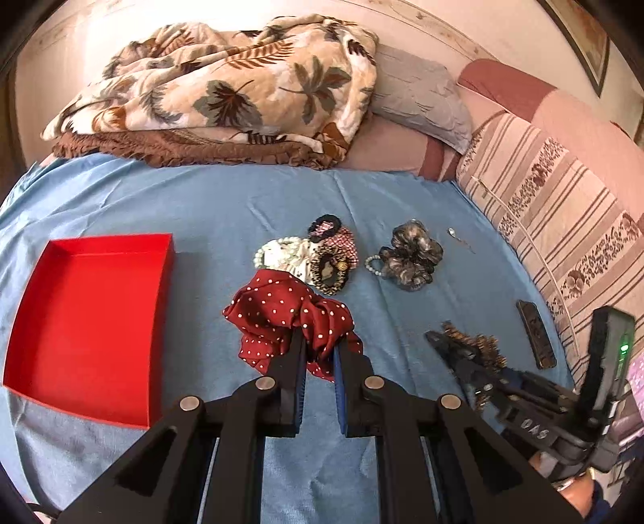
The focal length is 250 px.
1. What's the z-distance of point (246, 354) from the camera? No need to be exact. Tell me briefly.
Approximately 12cm.
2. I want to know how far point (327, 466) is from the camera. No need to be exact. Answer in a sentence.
It's 18cm away.
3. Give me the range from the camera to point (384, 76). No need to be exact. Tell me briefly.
Roughly 45cm from the viewpoint.
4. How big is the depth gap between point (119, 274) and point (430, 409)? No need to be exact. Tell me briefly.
About 19cm further away.
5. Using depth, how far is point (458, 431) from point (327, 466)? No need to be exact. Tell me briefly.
20cm or so.
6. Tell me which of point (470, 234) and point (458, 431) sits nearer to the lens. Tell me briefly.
Going with point (458, 431).
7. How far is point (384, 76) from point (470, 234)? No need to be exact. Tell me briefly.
Around 45cm.
